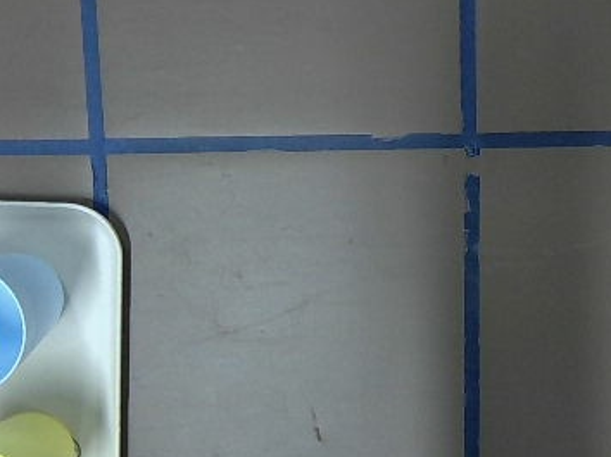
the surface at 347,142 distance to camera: 511mm
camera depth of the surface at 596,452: 528mm
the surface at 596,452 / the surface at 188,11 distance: 393mm
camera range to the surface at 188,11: 506mm
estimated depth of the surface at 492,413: 530mm
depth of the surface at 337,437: 541mm
